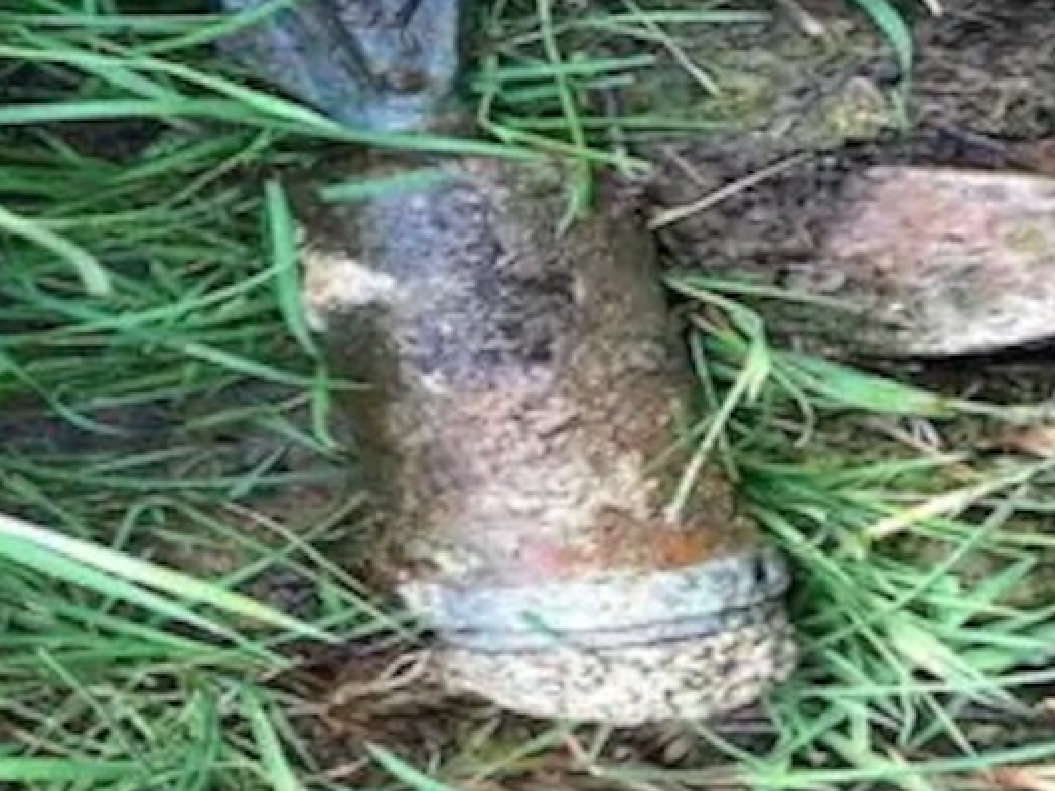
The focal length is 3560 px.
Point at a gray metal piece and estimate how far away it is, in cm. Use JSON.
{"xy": [605, 608], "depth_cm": 80.7}
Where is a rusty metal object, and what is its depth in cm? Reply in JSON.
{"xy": [486, 341], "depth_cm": 80.7}
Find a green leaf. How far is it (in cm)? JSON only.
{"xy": [43, 550], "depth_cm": 76.4}
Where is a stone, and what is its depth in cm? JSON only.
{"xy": [973, 260], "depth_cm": 81.0}
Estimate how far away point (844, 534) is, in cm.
81.7
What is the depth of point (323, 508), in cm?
82.2
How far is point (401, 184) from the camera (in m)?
0.796
